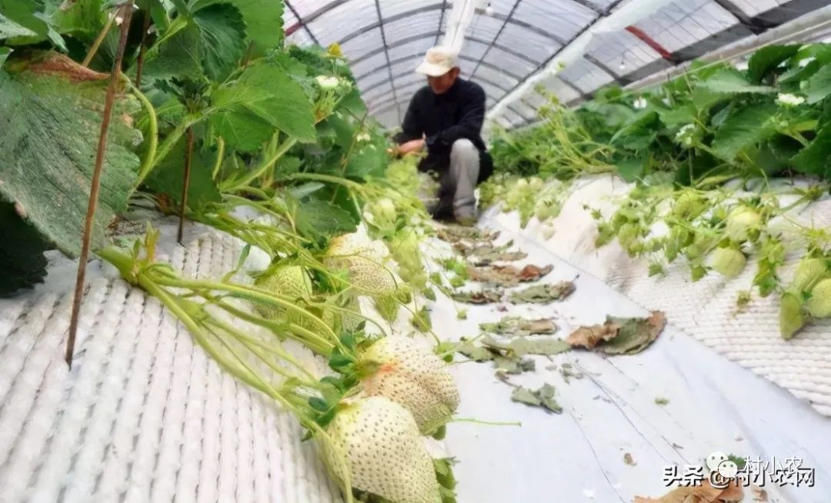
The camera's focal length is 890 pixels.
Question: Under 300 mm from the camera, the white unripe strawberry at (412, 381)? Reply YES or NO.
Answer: NO

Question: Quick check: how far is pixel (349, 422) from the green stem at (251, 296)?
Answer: 91 mm

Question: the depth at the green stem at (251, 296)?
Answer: 458 mm

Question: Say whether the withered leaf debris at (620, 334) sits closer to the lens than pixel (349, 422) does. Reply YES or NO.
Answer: NO

